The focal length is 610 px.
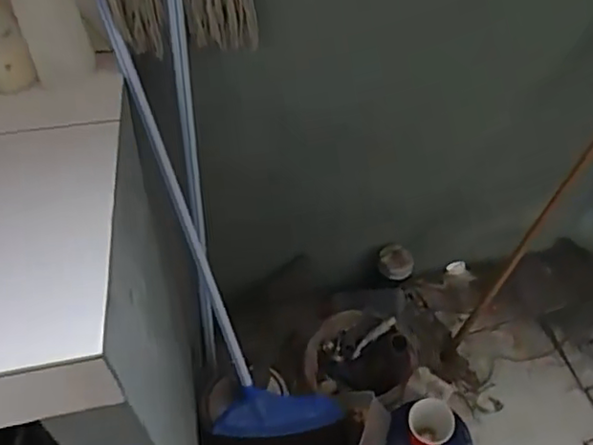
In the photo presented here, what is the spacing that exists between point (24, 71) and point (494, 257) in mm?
1302

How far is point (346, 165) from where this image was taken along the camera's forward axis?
5.275ft

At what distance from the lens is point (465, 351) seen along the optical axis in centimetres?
155.7

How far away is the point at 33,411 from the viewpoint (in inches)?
28.37

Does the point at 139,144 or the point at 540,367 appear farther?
the point at 540,367

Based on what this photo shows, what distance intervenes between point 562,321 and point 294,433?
872 millimetres

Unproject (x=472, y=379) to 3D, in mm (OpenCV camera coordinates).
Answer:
(442, 394, 1508)

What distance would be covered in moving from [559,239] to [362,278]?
610 mm

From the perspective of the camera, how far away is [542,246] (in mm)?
1756

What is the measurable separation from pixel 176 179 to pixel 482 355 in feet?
3.021

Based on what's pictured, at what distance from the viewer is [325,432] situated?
1.244 metres

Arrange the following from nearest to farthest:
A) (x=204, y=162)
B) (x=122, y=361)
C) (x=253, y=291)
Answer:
1. (x=122, y=361)
2. (x=204, y=162)
3. (x=253, y=291)

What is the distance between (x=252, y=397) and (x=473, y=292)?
2.440ft

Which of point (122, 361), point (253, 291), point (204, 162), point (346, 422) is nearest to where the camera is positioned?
point (122, 361)

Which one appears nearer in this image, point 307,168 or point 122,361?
point 122,361

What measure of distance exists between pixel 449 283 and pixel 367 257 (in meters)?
0.299

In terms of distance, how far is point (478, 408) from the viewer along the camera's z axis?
1.461 metres

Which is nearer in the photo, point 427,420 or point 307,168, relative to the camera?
point 427,420

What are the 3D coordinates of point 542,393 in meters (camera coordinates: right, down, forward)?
(0.616, 0.428, 1.483)

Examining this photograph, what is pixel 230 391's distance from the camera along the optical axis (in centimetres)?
124.8

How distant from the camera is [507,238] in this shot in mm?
1696

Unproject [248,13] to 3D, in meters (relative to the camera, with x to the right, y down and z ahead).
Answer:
(-0.082, -0.364, 1.056)

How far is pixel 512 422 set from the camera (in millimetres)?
1434
